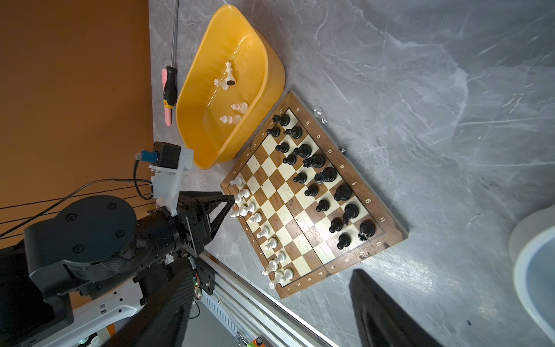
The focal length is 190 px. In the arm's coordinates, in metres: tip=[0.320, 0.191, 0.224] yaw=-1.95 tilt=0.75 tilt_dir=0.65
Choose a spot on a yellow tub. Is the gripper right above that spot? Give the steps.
Yellow tub: at (232, 42)
Where the gripper would land: (364, 196)
Error right in the picture ~ -0.235 m
Error up in the picture ~ 0.235 m
Picture right, in the arm's axes = (cos(yaw), sin(yaw)) = (cos(-1.95), sin(-1.95)) = (-0.370, -0.929)
Picture up, in the arm's axes = (-sin(yaw), cos(yaw)) = (0.929, -0.370)
Move = error right * picture right + error up * picture up = -0.235 * (-0.370, -0.929) + 0.235 * (0.929, -0.370) = (0.305, 0.131) m
Target = tip + move = (0.320, 0.191) + (0.305, 0.131) = (0.625, 0.322) m
Length of the move = sqrt(0.305**2 + 0.131**2) = 0.332 m
Lined up (within 0.02 m)? 0.332 >= 0.02, so no
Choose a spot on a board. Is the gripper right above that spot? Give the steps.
Board: at (297, 225)
Where the gripper would land: (364, 196)
Error right in the picture ~ -0.097 m
Error up in the picture ~ -0.060 m
Picture right, in the arm's axes = (cos(yaw), sin(yaw)) = (cos(-1.95), sin(-1.95)) = (-0.370, -0.929)
Picture up, in the arm's axes = (-sin(yaw), cos(yaw)) = (0.929, -0.370)
Move = error right * picture right + error up * picture up = -0.097 * (-0.370, -0.929) + (-0.060) * (0.929, -0.370) = (-0.020, 0.112) m
Target = tip + move = (0.320, 0.191) + (-0.020, 0.112) = (0.300, 0.303) m
Length of the move = sqrt((-0.020)**2 + 0.112**2) = 0.114 m
Lined up (within 0.02 m)? 0.114 >= 0.02, so no
